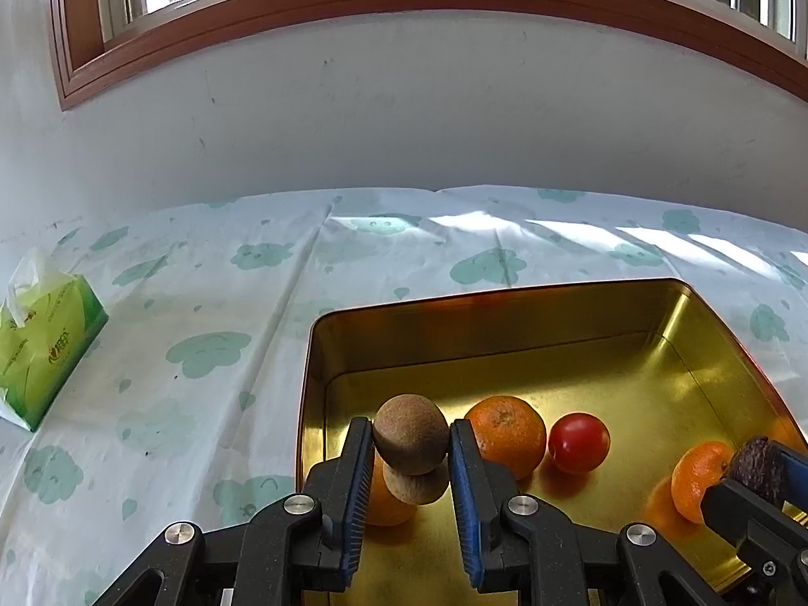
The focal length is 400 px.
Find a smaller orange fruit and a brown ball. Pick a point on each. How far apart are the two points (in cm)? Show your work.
Smaller orange fruit: at (701, 467), depth ≈ 13.9 cm
Brown ball: at (412, 431), depth ≈ 10.9 cm
Difference in the image plane ≈ 14.1 cm
Depth difference = 13.9 − 10.9 = 3.0 cm
Distance = √(difference in the image plane² + depth difference²) = √(14.1² + 3.0²) = 14.4 cm
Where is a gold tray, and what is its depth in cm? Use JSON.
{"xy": [637, 353], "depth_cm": 23.4}
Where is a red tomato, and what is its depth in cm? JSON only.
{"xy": [579, 440], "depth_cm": 16.6}
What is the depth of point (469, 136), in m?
0.509
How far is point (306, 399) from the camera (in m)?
0.163
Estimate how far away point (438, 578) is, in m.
0.145
